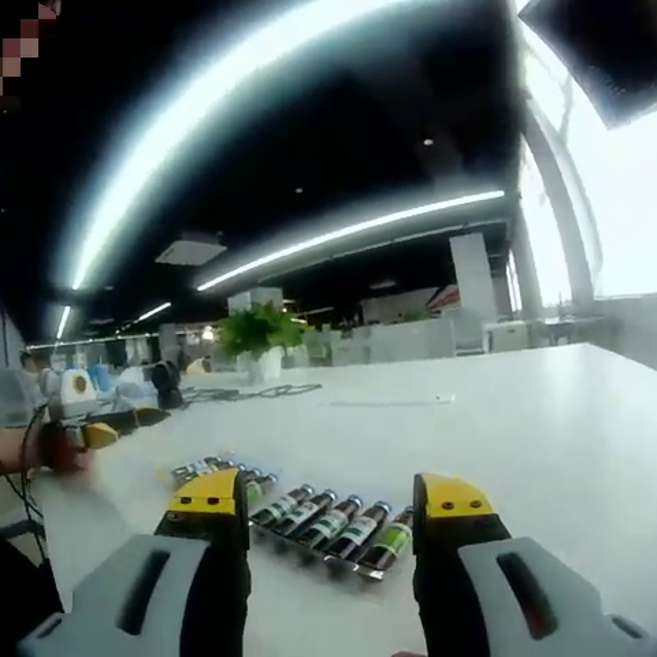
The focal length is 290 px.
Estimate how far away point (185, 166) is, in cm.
219.8
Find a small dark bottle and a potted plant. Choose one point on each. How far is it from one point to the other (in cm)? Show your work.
Small dark bottle: at (346, 548), depth ≈ 14.1 cm
Potted plant: at (256, 334), depth ≈ 104.5 cm
Difference in the image plane ≈ 34.4 cm
Depth difference = 104.5 - 14.1 = 90.4 cm
Total distance = sqrt(difference in the image plane^2 + depth difference^2) = sqrt(34.4^2 + 90.4^2) = 96.7 cm
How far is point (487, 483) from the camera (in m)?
0.205
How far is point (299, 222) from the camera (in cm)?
394.4
